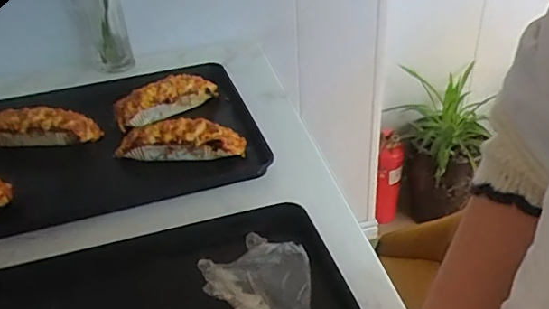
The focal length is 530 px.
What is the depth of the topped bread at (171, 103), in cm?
100.9
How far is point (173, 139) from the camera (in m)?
0.854
